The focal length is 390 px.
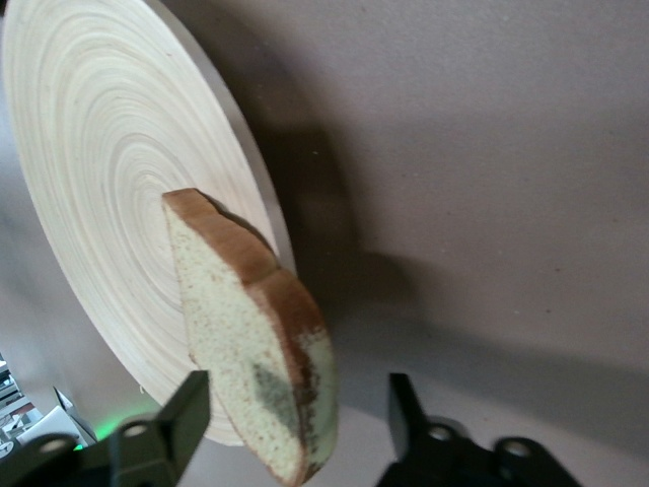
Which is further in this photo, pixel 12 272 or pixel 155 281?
pixel 12 272

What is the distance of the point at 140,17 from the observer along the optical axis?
0.167 metres

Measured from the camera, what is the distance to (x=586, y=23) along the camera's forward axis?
0.348 feet

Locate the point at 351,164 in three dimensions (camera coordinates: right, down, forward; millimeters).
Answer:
(10, -34, 168)

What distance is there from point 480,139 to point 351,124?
0.052 metres

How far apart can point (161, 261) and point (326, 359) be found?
18.3 centimetres

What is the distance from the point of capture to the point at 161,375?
0.314 m

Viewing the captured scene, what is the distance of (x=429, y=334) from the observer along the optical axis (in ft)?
0.571

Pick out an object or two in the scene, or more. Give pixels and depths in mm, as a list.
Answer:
- plate (102, 203): 299 mm
- bread (254, 345): 155 mm

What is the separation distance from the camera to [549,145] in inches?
4.78

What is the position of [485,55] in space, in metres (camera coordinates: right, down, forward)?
(0.050, -0.060, 0.123)

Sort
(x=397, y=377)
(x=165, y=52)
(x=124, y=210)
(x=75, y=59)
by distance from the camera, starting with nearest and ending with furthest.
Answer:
(x=397, y=377) < (x=165, y=52) < (x=75, y=59) < (x=124, y=210)

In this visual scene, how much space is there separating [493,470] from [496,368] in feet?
0.215

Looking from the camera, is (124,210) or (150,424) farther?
(124,210)

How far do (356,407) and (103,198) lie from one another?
0.237 metres

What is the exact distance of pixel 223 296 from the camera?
6.43 inches

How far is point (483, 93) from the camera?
0.418ft

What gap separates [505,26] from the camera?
11.7cm
